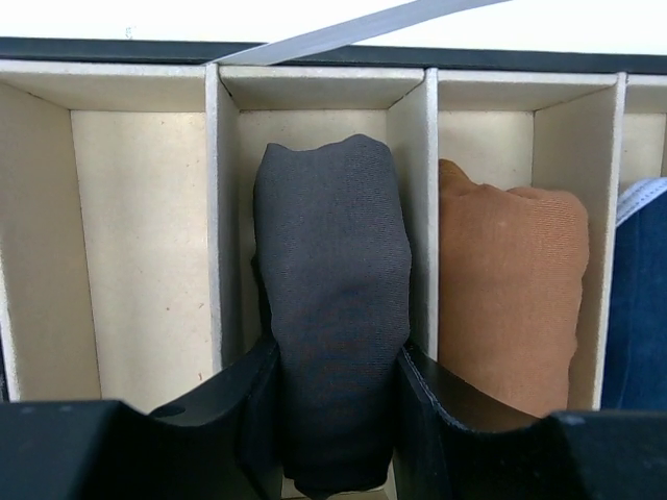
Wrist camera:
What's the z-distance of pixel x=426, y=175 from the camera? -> Around 5 inches.
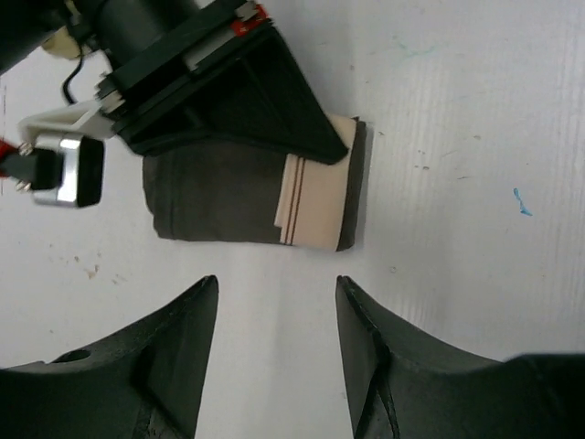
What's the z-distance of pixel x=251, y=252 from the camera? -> Around 11 inches.
